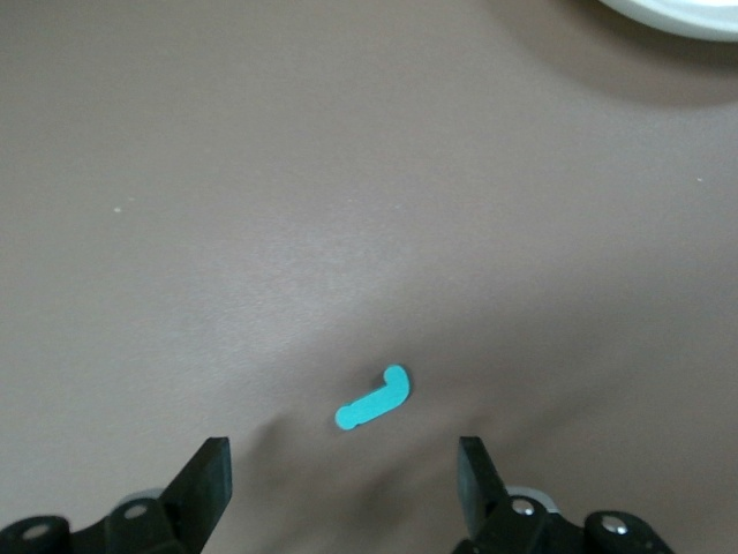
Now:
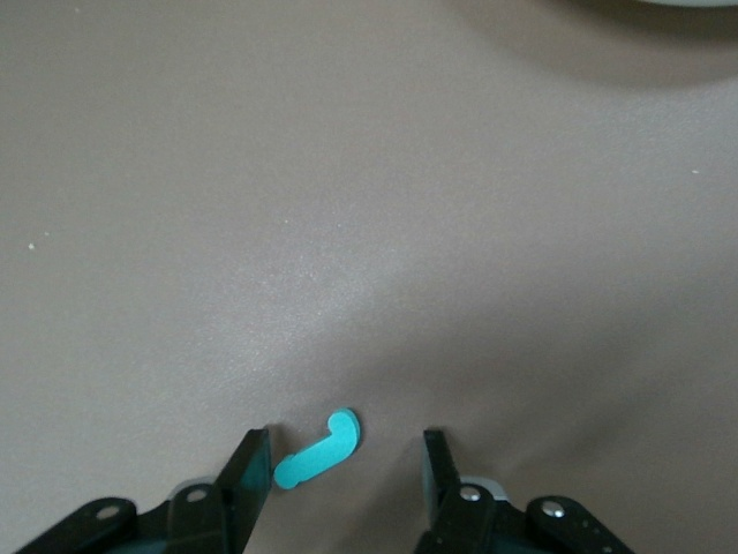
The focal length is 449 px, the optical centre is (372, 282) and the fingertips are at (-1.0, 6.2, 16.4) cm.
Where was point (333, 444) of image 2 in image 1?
[388, 393]
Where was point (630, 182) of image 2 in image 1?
[645, 185]
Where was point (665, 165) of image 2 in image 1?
[675, 172]
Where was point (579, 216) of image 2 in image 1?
[601, 211]
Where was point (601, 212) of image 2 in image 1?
[620, 209]
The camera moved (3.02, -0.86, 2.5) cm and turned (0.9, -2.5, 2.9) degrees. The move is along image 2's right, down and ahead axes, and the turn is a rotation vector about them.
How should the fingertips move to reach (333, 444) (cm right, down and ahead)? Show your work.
Match in image 1: (388, 393)
Lens distortion: small
With the camera's turn undone = (388, 393) rotated by (-0.9, 2.5, -2.9) degrees = (414, 399)
Disparity in x = 414 − 333 = 81 px
Pixels from centre = 414 − 372 = 42 px
Depth = (focal length × move right − pixels from centre × move ahead) / disparity = (449 × 3.02 − 42 × 2.5) / 81 = (1355.98 − 105) / 81 = 1250.98 / 81 = 15.4 cm
Right of the camera = (x − centre x) × depth / focal length = (333 − 372) × 15.4 / 449 = -1.3 cm
Down from the camera = (y − centre y) × depth / focal length = (444 − 282) × 15.4 / 449 = 5.6 cm
Offset = (right, down, depth) − fingertips = (-1.3, 5.6, 15.4) − (-1.0, 6.2, 16.4) = (-0.3, -0.6, -1.0) cm
Between the fingers? yes
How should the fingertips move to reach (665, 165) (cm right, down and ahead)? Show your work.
Match in image 1: (675, 172)
Lens distortion: small
With the camera's turn undone = (675, 172) rotated by (-0.9, 2.5, -2.9) degrees = (697, 160)
Disparity in x = 697 − 665 = 32 px
Pixels from centre = 697 − 372 = 325 px
Depth = (focal length × move right − pixels from centre × move ahead) / disparity = (449 × 3.02 − 325 × 2.5) / 32 = (1355.98 − 812.5) / 32 = 543.48 / 32 = 17.0 cm
Right of the camera = (x − centre x) × depth / focal length = (665 − 372) × 17.0 / 449 = 11.1 cm
Down from the camera = (y − centre y) × depth / focal length = (165 − 282) × 17.0 / 449 = -4.4 cm
Offset = (right, down, depth) − fingertips = (11.1, -4.4, 17.0) − (-1.0, 6.2, 16.4) = (12.1, -10.6, 0.6) cm
Between the fingers? no
